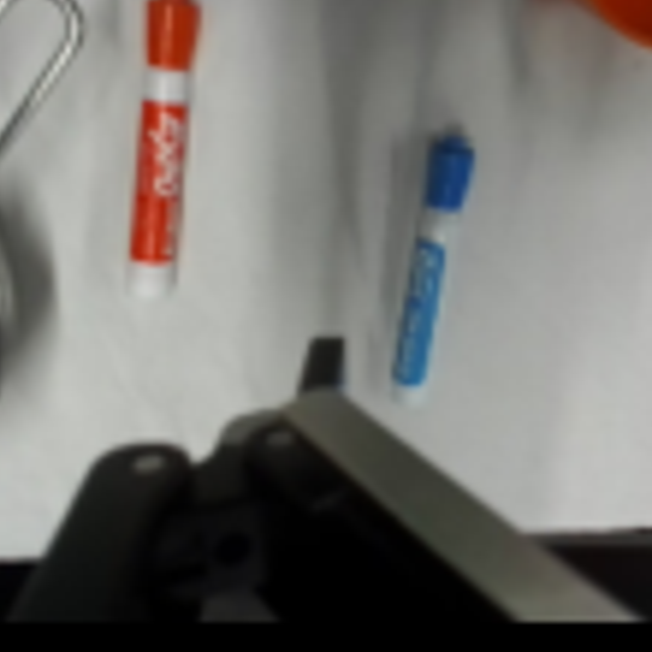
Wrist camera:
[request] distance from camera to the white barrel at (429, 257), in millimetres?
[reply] 296 mm.
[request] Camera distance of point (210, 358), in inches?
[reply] 13.0 in.
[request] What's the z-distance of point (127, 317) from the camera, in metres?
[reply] 0.320 m.
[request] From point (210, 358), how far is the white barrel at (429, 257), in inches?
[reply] 4.3 in.
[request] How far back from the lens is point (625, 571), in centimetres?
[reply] 8.4 cm.
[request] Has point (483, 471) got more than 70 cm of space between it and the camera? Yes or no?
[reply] No.
